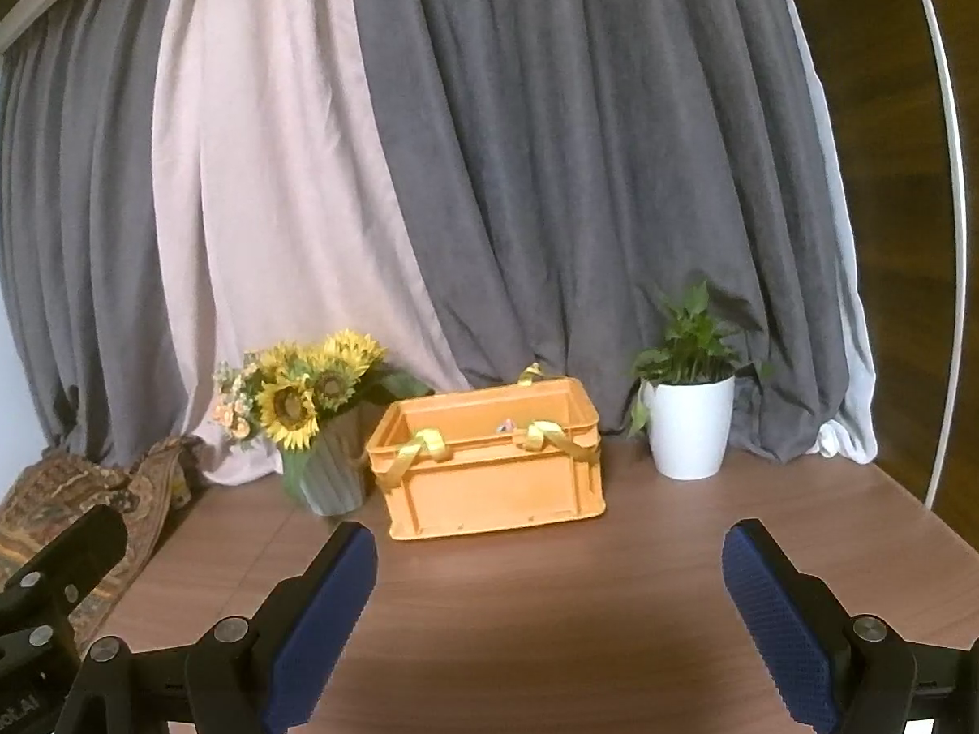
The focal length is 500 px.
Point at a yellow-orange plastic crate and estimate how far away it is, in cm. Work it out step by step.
Location: (484, 485)
Edge pixels: (375, 476), (598, 444)
Apparent size = √((598 − 375)² + (476 − 444)²) = 225 px
Actual size ≈ 27.7 cm
Depth = focal length × actual size ÷ apparent size = 500 × 27.7 ÷ 225 = 61.6 cm
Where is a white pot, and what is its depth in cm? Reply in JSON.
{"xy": [687, 415], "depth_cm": 66.3}
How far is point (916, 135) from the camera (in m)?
0.434
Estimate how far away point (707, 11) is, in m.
0.541
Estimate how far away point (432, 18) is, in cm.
59.4
